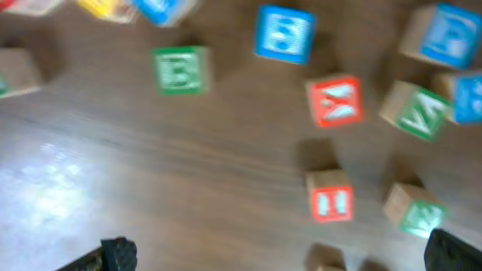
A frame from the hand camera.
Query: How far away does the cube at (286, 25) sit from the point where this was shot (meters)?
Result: 0.171m.
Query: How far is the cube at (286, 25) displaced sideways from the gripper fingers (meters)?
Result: Right 0.009m.
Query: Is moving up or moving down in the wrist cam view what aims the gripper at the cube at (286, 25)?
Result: Up.
